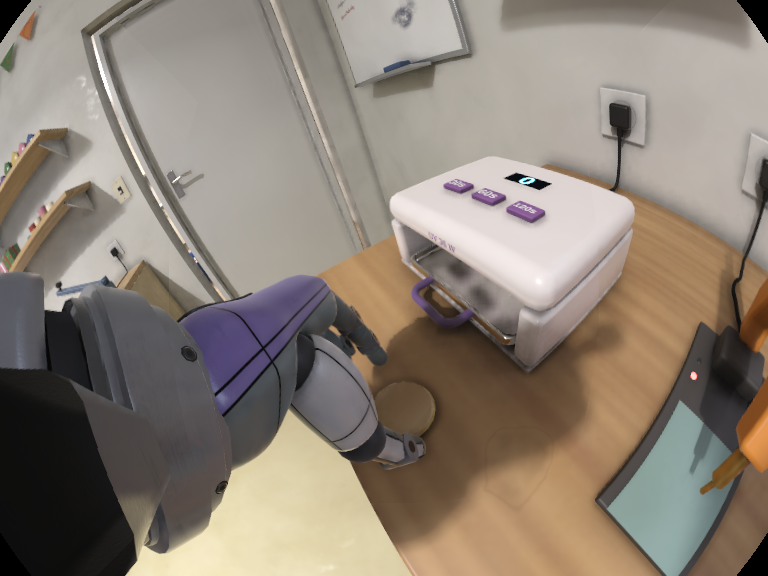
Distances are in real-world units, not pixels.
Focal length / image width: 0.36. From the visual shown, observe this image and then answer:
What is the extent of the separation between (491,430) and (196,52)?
161.4cm

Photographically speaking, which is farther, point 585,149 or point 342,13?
point 342,13

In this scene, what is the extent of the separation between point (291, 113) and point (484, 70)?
1.02 m

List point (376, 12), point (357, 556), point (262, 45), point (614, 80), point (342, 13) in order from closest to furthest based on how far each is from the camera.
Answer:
point (614, 80) → point (376, 12) → point (357, 556) → point (342, 13) → point (262, 45)

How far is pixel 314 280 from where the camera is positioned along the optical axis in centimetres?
12.5

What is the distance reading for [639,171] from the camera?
282mm

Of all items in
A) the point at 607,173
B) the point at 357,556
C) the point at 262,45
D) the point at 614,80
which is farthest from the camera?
the point at 262,45

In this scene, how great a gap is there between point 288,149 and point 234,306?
1.39m

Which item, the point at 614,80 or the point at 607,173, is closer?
the point at 614,80

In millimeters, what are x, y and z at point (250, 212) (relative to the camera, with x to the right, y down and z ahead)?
(-691, -391, 1269)

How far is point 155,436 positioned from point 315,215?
1.52m

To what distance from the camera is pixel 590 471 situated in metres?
0.11

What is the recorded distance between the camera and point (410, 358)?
227mm

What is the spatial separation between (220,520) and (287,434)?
550mm

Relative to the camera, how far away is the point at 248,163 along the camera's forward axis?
114.0 centimetres

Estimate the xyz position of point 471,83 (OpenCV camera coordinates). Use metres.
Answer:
(0.208, -0.487, 0.503)

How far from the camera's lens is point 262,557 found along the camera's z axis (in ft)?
1.96

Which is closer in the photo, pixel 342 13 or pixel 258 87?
pixel 342 13

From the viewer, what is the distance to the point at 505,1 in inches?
10.77

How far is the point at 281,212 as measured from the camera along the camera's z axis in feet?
4.42

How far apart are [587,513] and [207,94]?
1.60 m

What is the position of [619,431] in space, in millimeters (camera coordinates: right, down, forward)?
(163, 99, 121)

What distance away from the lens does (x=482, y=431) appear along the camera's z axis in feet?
0.53
